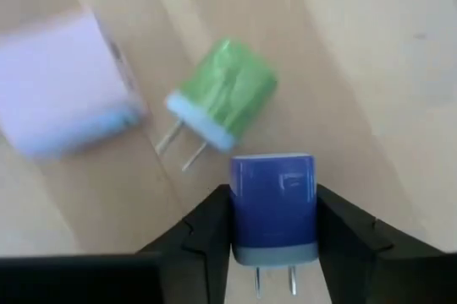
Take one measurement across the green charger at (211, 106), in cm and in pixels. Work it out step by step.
True size ≈ 2.8 cm
Edge pixels: (184, 82), (242, 134)
Size in the image = √((242 - 184)² + (134 - 82)²) = 78 px
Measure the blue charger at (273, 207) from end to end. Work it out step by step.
True size ≈ 3.5 cm
Edge pixels: (271, 155), (277, 266)
Size in the image = √((277 - 271)² + (266 - 155)²) = 111 px
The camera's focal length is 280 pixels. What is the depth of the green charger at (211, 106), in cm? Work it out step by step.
Depth = focal length · true size / size in the image = 280 · 2.8 / 78 = 10.1 cm
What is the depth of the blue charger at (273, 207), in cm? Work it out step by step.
Depth = focal length · true size / size in the image = 280 · 3.5 / 111 = 8.8 cm
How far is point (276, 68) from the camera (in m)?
0.128
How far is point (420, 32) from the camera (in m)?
0.133
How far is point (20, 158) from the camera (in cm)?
11.9
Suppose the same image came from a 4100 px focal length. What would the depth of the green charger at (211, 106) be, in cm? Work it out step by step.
Depth = focal length · true size / size in the image = 4100 · 2.8 / 78 = 147.2 cm
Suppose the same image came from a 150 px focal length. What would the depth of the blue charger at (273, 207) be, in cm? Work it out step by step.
Depth = focal length · true size / size in the image = 150 · 3.5 / 111 = 4.7 cm
